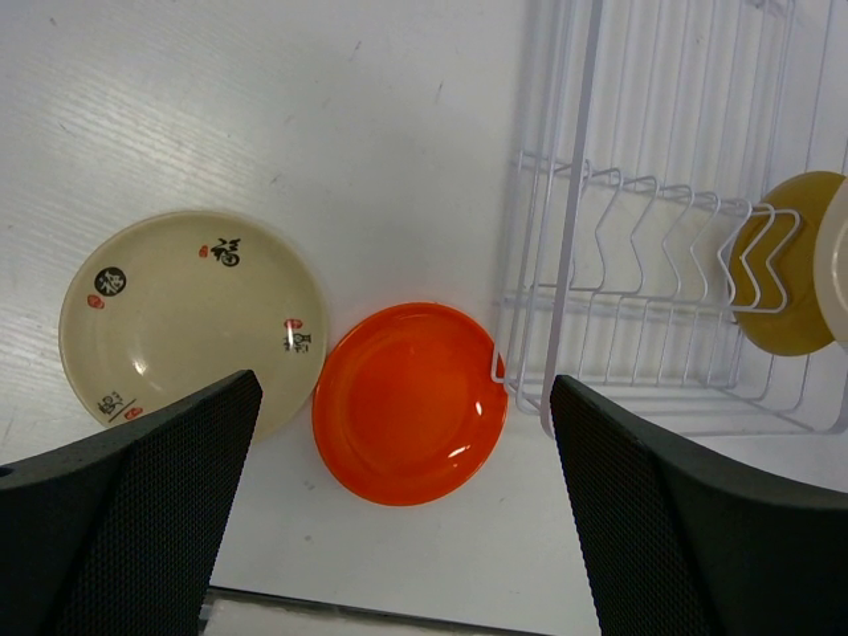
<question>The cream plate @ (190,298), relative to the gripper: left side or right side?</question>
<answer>left</answer>
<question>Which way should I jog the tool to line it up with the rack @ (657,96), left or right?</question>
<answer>right</answer>
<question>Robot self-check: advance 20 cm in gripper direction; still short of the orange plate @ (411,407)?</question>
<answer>no</answer>
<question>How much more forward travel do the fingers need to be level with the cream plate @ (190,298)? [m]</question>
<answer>~0.131 m</answer>
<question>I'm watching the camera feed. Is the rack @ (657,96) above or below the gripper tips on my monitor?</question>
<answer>above</answer>
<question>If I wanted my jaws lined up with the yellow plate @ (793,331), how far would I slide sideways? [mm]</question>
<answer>297 mm right</answer>
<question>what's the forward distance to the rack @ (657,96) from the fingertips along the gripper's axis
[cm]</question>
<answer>~34.5 cm</answer>
